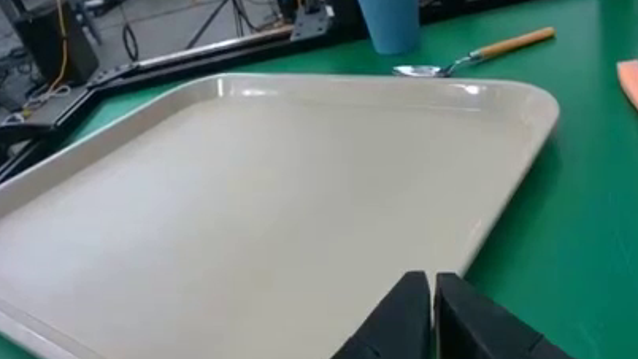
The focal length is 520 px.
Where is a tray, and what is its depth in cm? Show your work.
Location: (183, 259)
Edges: (30, 351), (517, 83)
Size in the image = √((517 − 30)² + (351 − 83)²) = 556 px
Physical size ≈ 36.0 cm
Depth = focal length × physical size / size in the image = 520 × 36.0 / 556 = 33.7 cm
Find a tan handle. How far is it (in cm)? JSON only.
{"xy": [635, 81], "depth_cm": 38.4}
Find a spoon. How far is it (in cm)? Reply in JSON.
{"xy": [511, 45], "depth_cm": 50.7}
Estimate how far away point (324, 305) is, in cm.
27.5
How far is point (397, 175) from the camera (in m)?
0.368
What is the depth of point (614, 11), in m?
0.537
